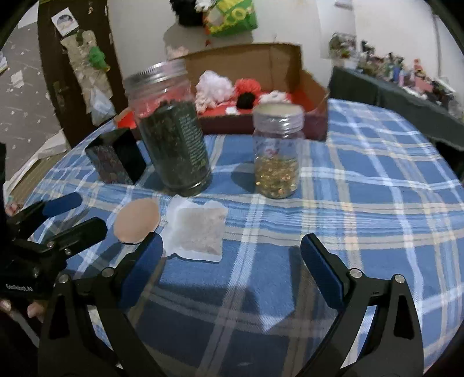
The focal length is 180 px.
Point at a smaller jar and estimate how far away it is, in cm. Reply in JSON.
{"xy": [277, 136], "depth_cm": 12.5}
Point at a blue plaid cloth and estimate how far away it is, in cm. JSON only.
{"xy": [377, 194], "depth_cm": 13.9}
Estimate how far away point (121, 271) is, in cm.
6.6
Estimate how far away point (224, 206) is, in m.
0.16
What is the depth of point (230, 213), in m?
0.16
